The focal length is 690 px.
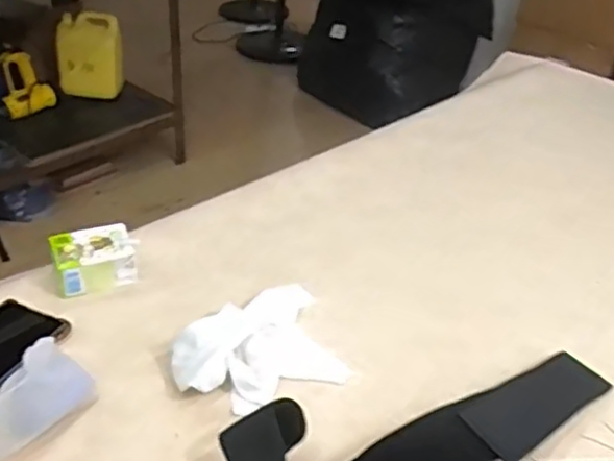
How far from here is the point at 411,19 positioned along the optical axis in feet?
8.262

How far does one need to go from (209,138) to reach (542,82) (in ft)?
4.362

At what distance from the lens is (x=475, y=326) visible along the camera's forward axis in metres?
0.667

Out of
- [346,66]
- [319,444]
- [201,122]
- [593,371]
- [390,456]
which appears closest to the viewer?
[390,456]

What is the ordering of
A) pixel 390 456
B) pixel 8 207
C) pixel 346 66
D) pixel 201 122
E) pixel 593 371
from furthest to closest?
pixel 346 66, pixel 201 122, pixel 8 207, pixel 593 371, pixel 390 456

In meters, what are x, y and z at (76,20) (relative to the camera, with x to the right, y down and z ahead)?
(-0.716, -0.653, 2.157)

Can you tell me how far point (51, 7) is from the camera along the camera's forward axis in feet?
8.102

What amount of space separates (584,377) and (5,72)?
6.548 feet

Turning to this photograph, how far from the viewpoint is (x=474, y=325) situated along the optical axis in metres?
0.668

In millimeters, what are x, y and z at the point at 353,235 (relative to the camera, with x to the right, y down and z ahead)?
(53, 5, 774)

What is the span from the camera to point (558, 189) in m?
0.856

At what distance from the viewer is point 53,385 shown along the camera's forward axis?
0.528 metres

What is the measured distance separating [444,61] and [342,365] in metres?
2.301

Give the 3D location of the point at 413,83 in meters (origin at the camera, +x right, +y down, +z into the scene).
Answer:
(0.413, -0.569, 2.688)

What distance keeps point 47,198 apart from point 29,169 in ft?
0.373

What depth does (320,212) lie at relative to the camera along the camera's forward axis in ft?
2.634

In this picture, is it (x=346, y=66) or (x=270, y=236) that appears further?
(x=346, y=66)

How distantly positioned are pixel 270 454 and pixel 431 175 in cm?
50.8

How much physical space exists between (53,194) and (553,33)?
1.817 m

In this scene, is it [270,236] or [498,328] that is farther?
[270,236]

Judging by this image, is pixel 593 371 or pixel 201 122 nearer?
pixel 593 371

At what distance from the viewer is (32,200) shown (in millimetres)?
2031

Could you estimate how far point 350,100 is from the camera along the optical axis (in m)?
2.659
